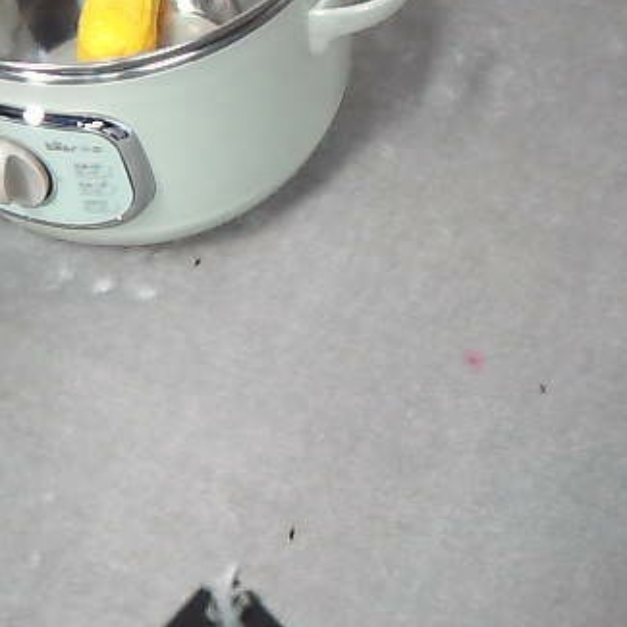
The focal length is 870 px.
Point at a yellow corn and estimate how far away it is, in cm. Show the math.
Pixel: (120, 18)
Opposite edges: (80, 20), (157, 20)
Apparent size = 157 - 80 = 77 px
Real size ~ 3.9 cm
Distance = focal length * real size / apparent size = 870 * 3.9 / 77 = 44.1 cm
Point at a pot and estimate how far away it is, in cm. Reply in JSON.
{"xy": [149, 147], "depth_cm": 39.6}
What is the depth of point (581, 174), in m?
0.488
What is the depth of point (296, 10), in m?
0.380
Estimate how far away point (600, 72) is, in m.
0.515
